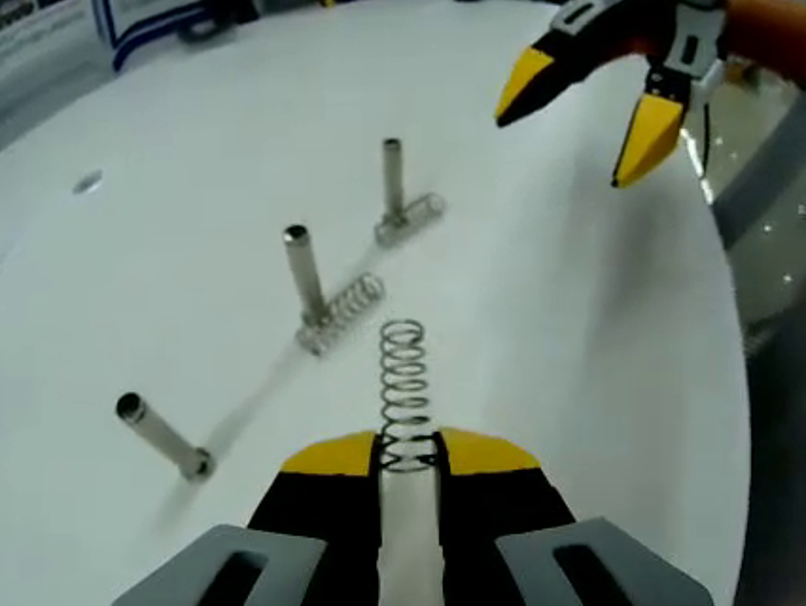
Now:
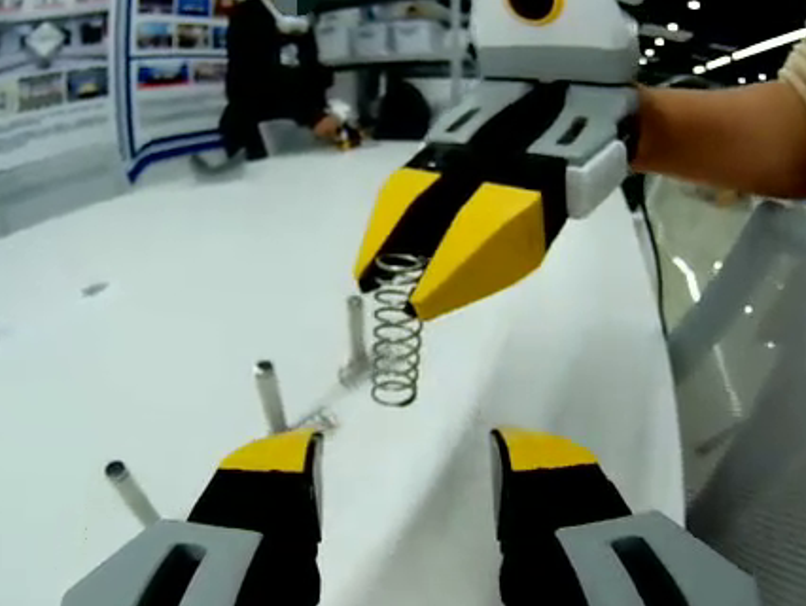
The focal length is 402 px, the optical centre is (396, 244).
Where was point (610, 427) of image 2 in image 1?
[670, 293]
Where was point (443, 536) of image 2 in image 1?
[519, 421]
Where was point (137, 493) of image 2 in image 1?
[160, 429]
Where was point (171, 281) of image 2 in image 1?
[170, 154]
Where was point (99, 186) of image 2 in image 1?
[83, 81]
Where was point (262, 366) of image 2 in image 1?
[291, 232]
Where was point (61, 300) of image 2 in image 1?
[53, 204]
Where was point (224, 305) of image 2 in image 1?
[233, 170]
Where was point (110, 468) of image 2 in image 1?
[124, 404]
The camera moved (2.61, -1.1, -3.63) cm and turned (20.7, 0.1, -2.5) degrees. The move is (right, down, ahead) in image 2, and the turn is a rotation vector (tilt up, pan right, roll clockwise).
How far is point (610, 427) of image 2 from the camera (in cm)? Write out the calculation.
Same point in image 1: (670, 293)
Lens distortion: too large to triangulate
Depth ≈ 21.7 cm
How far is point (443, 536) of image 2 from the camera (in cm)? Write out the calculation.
Same point in image 1: (519, 421)
Lens distortion: too large to triangulate
Depth ≈ 15.7 cm
